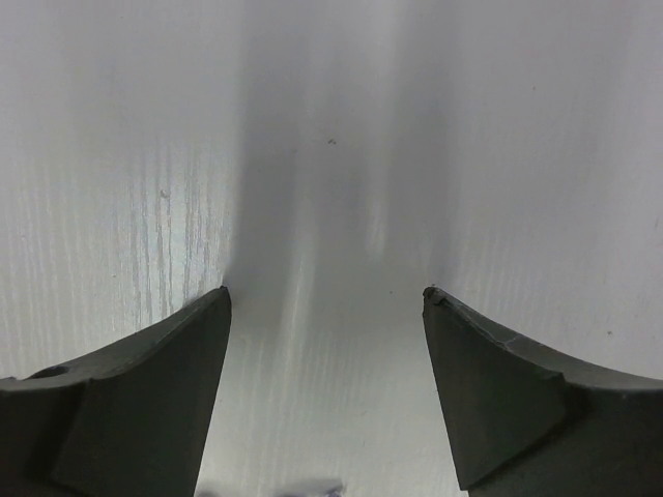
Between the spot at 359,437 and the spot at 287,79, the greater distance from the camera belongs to the spot at 359,437.
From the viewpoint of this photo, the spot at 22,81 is 13.1 cm away.
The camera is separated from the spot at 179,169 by 14.1 cm.
